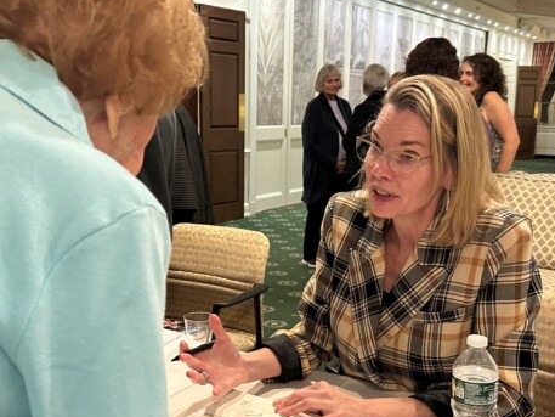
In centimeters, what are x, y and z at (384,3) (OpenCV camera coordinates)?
(158, -304, 1096)

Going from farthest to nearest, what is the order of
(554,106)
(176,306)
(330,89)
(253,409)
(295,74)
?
(554,106)
(295,74)
(330,89)
(176,306)
(253,409)

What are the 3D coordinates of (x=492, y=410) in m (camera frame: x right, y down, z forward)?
(0.41, 0.39, 1.37)

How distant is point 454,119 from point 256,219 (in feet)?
21.8

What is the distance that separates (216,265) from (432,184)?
1366 mm

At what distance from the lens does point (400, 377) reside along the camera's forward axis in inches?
63.8

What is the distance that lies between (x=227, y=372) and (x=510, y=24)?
15.8m

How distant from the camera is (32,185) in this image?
0.58 m

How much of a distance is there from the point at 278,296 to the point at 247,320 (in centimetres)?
220

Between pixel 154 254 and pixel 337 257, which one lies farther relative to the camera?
pixel 337 257

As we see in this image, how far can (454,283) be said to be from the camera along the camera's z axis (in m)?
1.56

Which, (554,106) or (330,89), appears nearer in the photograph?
(330,89)

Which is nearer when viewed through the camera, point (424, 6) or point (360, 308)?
point (360, 308)

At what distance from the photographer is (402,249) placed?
170 centimetres

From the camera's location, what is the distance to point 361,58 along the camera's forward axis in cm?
1044

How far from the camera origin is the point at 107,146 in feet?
2.51

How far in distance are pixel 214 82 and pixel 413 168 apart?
5886 millimetres

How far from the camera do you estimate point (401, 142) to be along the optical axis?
1.66 metres

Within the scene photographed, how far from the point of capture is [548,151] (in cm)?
1807

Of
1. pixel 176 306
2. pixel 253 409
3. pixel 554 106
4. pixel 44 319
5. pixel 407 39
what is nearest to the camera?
pixel 44 319

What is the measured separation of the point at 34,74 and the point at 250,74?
25.3ft

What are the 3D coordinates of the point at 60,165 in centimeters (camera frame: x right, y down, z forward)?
(-18, -4, 59)

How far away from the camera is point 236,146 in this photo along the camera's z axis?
7.78 metres
